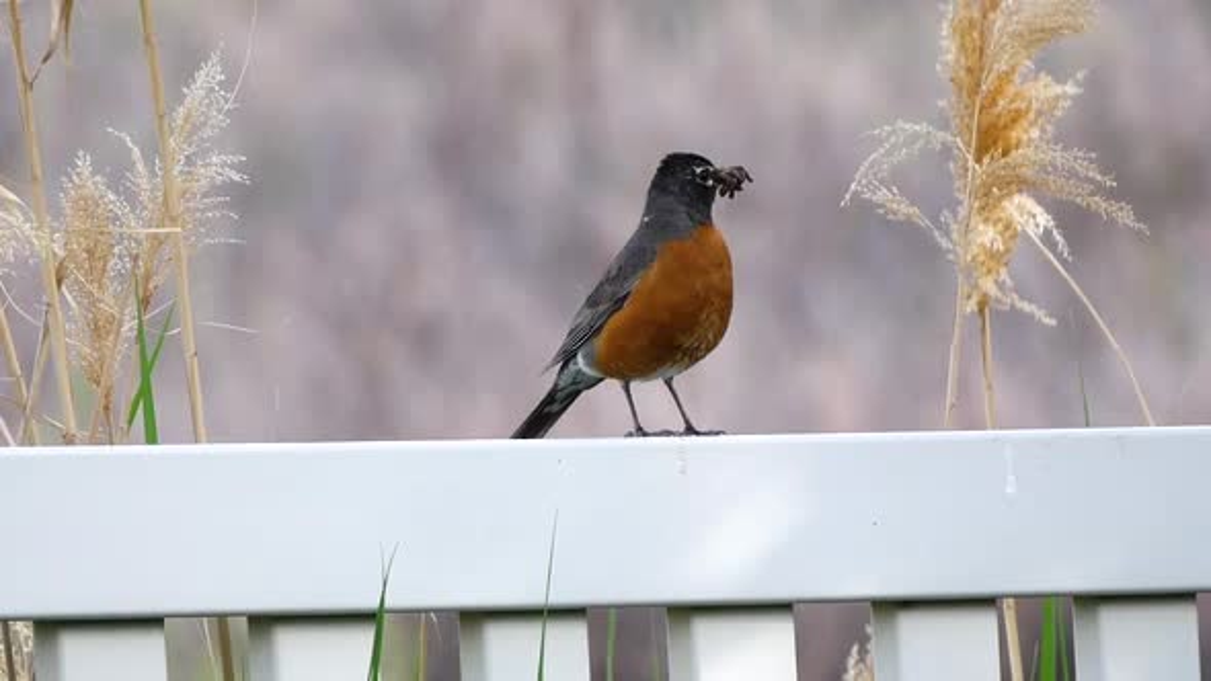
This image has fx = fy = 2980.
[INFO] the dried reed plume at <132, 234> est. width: 11 centimeters
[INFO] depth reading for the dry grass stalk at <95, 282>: 180 centimeters
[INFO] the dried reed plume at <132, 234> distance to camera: 181 centimeters
